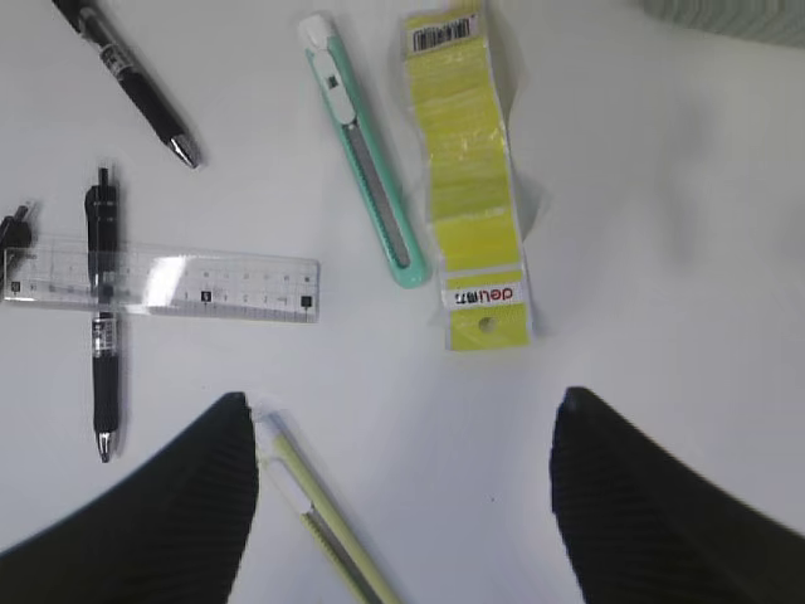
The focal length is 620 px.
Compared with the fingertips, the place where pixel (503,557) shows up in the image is lower.
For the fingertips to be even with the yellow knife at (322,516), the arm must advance 118 millimetres.
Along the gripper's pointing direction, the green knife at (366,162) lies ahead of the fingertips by 174 millimetres.
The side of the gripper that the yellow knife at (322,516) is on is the left.
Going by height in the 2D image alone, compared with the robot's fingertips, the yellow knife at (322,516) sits lower.
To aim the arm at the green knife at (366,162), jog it 11 millimetres left and 6 millimetres up.
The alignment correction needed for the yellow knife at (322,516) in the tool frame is 34 millimetres left and 147 millimetres down.
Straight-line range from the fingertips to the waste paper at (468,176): 165 millimetres.
